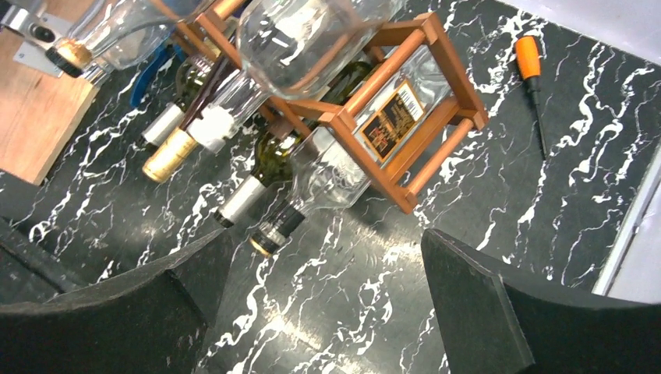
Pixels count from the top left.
Is the gripper to the left of the black cap at (58, 60) in the image? No.
Horizontal alignment with the wine rack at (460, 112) requires moving which way, left or right? Right.
Looking at this photo, what's the depth of the wine rack? (Unit: inches) No need to be exact. 13 inches.
Suppose you drive the end effector forward by 10 inches. Would you still come up short of the black cap at (58, 60)? No.
